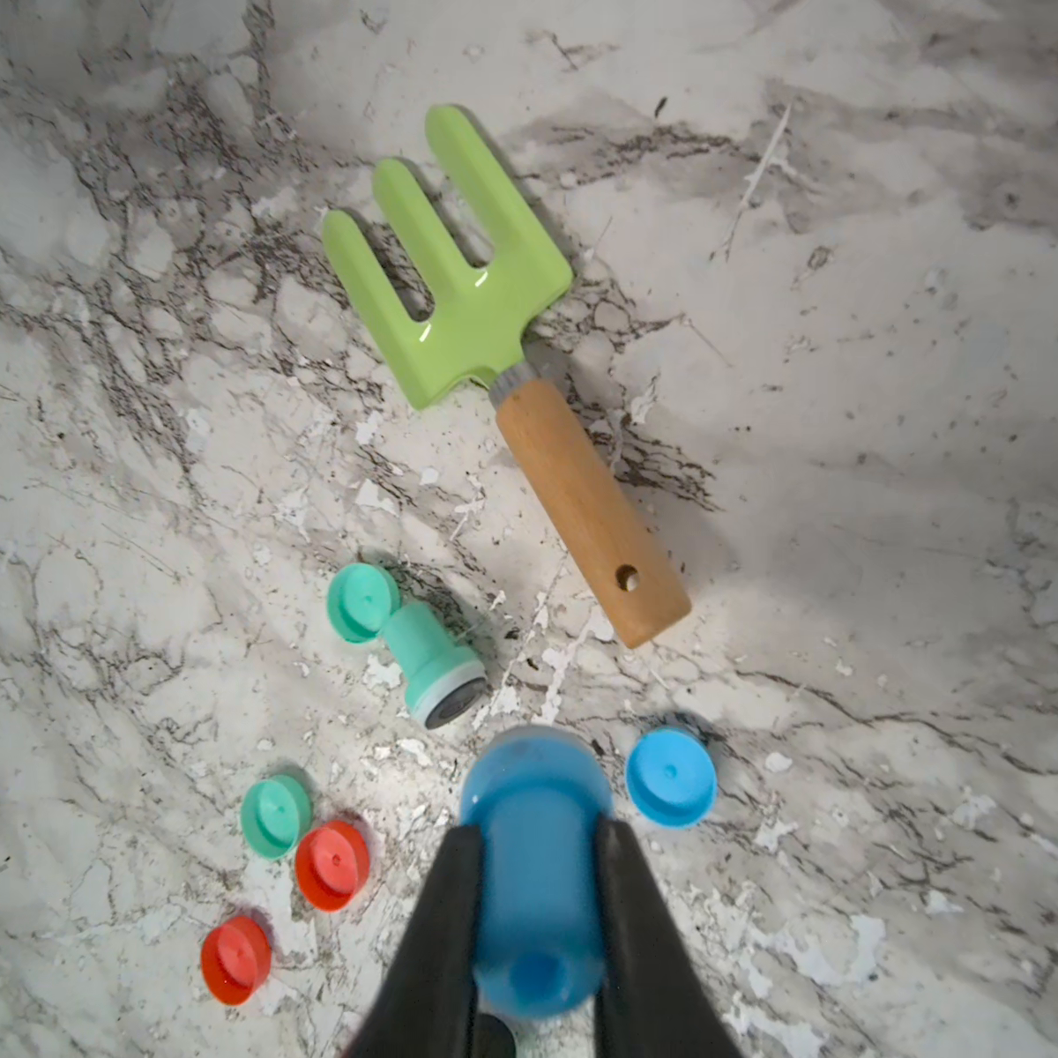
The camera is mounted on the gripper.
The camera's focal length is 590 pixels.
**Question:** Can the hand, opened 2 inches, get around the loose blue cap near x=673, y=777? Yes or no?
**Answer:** yes

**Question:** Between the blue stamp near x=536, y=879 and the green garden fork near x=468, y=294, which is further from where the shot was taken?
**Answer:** the green garden fork

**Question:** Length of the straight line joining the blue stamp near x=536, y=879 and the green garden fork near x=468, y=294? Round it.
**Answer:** 7 inches

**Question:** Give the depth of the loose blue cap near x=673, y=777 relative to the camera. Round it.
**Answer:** 7 inches

